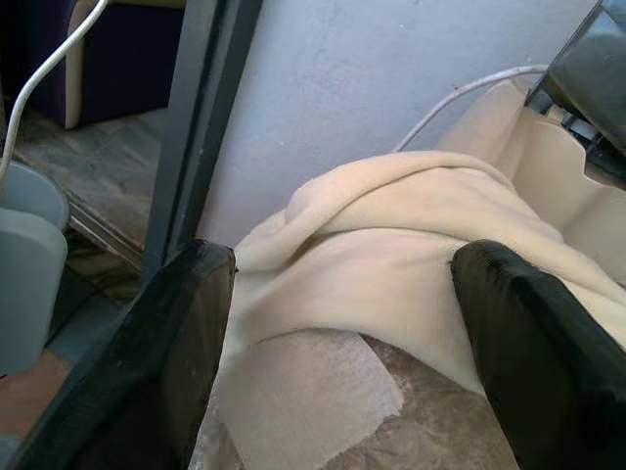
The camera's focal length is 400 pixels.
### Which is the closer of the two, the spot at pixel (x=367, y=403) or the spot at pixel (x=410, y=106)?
spot at pixel (x=367, y=403)

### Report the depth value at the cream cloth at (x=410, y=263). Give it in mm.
106

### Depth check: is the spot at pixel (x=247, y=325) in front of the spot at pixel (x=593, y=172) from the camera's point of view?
yes

